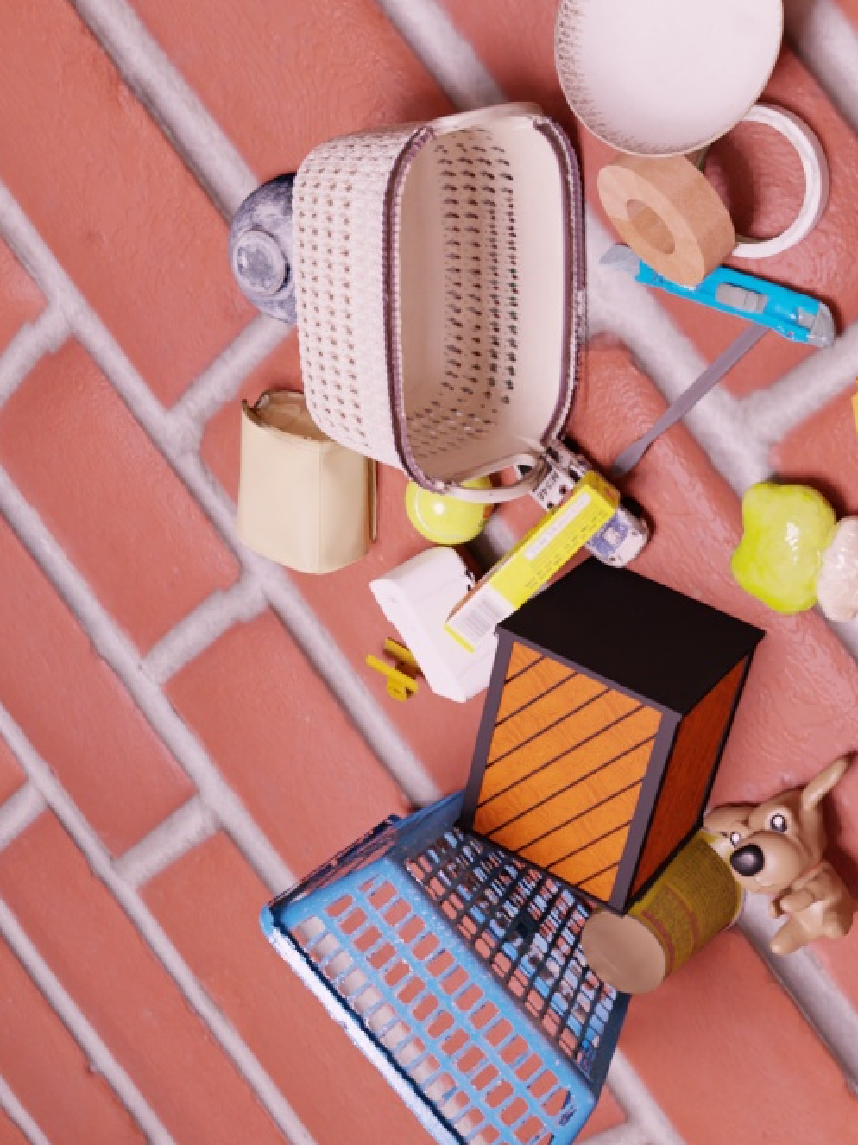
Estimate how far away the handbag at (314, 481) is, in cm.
122.3
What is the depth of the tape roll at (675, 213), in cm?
98.9
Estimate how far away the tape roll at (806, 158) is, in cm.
98.8
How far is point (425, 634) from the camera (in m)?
1.14
